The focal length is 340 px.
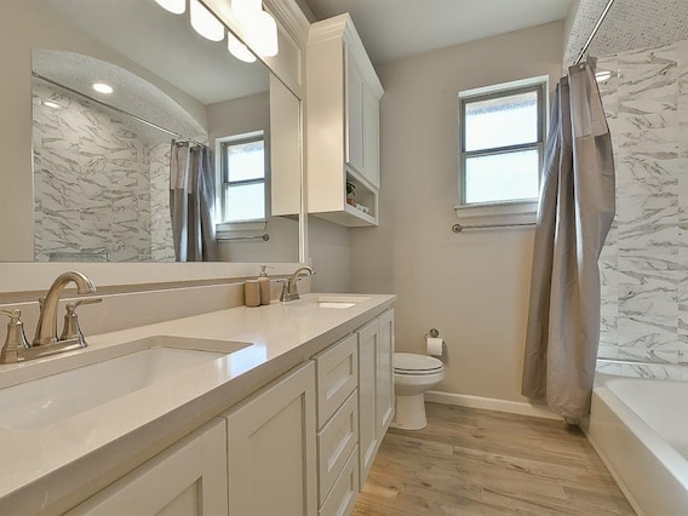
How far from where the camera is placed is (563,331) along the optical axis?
80.7 inches

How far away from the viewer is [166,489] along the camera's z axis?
43cm

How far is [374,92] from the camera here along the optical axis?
2522 mm

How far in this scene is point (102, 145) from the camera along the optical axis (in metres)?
0.90

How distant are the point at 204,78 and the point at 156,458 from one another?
4.36 feet

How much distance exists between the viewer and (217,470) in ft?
1.71

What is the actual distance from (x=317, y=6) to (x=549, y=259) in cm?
215

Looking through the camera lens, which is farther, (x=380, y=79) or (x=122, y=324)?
(x=380, y=79)

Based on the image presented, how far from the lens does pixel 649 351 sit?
2191mm

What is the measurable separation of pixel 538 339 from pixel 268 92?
2.17 metres

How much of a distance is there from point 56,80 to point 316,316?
966 millimetres

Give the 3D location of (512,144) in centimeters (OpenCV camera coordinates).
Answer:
(120, -81, 245)

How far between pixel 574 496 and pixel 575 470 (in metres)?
0.22

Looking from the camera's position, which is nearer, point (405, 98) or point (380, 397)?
point (380, 397)

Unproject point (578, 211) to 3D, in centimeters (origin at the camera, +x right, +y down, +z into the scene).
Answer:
(131, -26, 195)

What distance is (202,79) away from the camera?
4.20 ft

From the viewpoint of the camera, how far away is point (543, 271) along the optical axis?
2.18 metres

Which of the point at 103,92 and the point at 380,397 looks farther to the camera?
the point at 380,397

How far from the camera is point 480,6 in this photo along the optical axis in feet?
6.95

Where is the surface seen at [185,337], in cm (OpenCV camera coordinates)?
(-40, 20, 82)

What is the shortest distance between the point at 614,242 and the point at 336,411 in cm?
223

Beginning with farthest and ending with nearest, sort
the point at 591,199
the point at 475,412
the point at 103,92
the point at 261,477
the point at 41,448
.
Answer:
1. the point at 475,412
2. the point at 591,199
3. the point at 103,92
4. the point at 261,477
5. the point at 41,448

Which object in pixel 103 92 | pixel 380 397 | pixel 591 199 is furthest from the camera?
pixel 591 199
